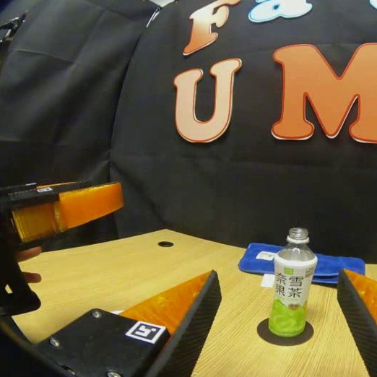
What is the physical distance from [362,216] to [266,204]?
0.269 metres

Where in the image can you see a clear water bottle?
(293, 284)

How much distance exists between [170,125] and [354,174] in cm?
64.2

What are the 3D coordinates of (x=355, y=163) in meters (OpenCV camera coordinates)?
(0.391, -0.066, 0.438)

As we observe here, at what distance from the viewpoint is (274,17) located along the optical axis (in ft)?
1.781

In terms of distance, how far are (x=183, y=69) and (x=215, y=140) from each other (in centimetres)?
38.5

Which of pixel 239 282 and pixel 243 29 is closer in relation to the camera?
pixel 239 282

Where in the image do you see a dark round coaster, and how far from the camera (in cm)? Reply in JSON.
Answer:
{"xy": [265, 336], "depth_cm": 27.4}

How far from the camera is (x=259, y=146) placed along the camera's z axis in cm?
60.7

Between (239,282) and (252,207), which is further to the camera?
(252,207)

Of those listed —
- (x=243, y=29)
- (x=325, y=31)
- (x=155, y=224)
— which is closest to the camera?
(x=325, y=31)

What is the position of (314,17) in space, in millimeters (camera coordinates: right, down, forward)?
(324, -619, 450)

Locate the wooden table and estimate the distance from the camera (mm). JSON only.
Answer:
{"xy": [114, 269], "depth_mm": 523}

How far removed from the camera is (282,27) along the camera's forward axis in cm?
52.7

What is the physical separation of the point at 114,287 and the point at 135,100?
0.858 meters

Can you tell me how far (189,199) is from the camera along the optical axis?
0.796 m

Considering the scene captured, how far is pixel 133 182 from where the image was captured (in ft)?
3.032

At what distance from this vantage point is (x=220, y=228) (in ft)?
2.407

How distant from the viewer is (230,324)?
31.9 centimetres

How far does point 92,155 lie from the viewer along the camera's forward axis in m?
0.903
